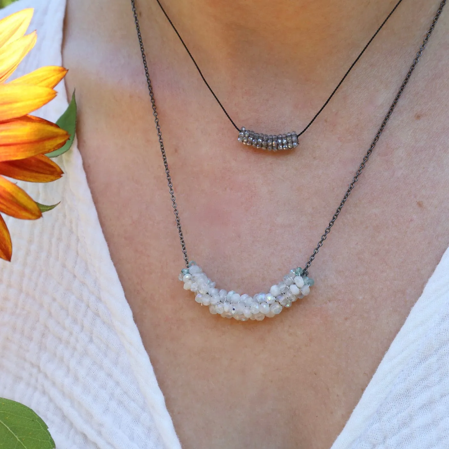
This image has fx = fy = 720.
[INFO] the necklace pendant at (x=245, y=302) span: 4.3cm
